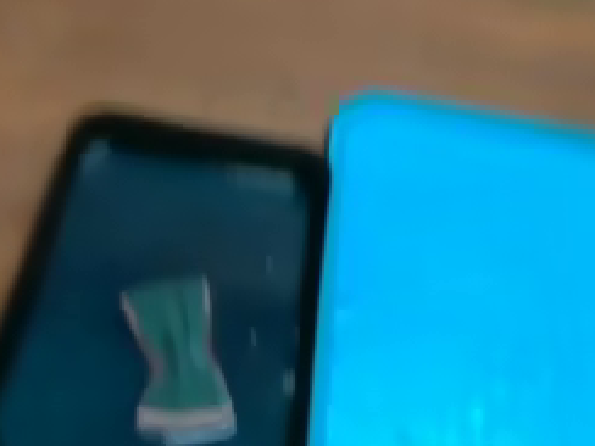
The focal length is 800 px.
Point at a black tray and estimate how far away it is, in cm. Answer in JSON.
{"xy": [174, 198], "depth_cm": 56.9}
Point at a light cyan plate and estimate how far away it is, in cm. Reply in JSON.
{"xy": [520, 432], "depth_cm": 52.6}
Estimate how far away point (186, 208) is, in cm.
56.6
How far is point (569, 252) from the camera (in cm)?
63.5
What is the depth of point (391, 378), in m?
0.528
